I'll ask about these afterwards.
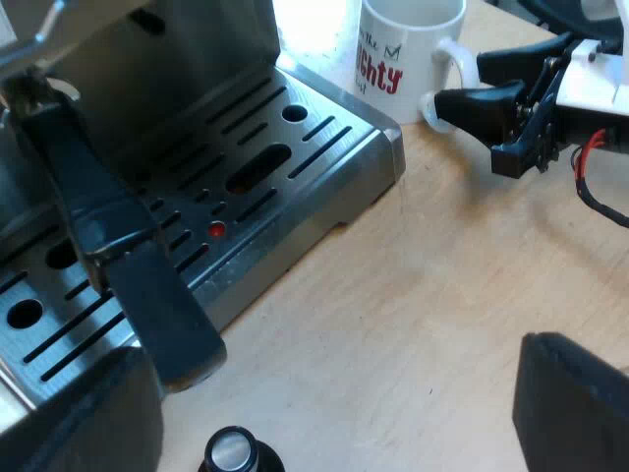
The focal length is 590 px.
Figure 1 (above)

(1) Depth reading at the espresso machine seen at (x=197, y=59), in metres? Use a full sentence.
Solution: Measured from the camera, the espresso machine seen at (x=197, y=59) is 0.408 m away.
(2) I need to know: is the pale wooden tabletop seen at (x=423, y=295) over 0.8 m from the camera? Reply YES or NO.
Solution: NO.
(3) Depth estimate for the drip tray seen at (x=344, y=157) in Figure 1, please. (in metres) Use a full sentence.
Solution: The drip tray seen at (x=344, y=157) in Figure 1 is at a depth of 0.408 m.
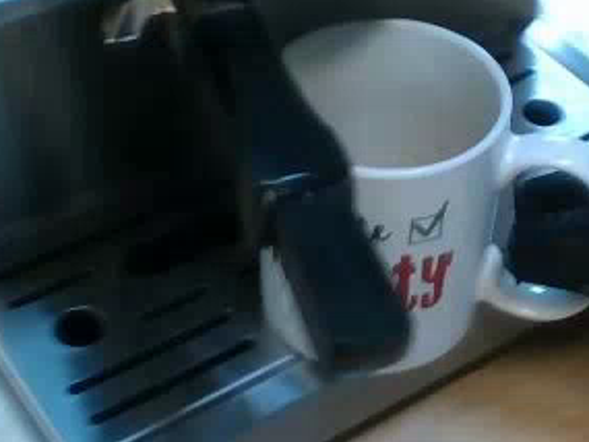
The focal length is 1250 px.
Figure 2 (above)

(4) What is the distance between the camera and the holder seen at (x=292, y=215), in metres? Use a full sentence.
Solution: Along the camera's viewing axis, the holder seen at (x=292, y=215) is 0.291 m out.
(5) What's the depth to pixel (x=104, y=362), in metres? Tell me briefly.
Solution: Pixel (x=104, y=362) appears at a camera distance of 0.434 m.
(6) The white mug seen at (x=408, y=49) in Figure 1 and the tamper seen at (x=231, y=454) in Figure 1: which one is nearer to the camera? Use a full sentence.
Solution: Of the white mug seen at (x=408, y=49) in Figure 1 and the tamper seen at (x=231, y=454) in Figure 1, nearest the camera position is the tamper.
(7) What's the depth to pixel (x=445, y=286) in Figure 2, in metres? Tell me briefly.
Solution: The depth of pixel (x=445, y=286) in Figure 2 is 0.407 m.
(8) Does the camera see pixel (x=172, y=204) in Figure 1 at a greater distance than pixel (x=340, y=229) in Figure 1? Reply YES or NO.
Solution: NO.
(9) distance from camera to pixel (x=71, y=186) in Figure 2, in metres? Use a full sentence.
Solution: Pixel (x=71, y=186) in Figure 2 appears at a camera distance of 0.478 m.
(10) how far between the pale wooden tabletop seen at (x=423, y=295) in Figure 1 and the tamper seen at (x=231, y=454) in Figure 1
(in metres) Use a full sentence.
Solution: The 3D distance between the pale wooden tabletop seen at (x=423, y=295) in Figure 1 and the tamper seen at (x=231, y=454) in Figure 1 comes to 0.186 m.
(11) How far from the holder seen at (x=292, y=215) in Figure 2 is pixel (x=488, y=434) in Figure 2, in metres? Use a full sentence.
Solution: A straight line from pixel (x=488, y=434) in Figure 2 to the holder seen at (x=292, y=215) in Figure 2 would be 0.225 m long.
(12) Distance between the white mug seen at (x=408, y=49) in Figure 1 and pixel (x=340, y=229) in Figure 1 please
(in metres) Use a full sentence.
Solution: Measured in 3D, the distance from the white mug seen at (x=408, y=49) in Figure 1 to pixel (x=340, y=229) in Figure 1 is 0.143 m.
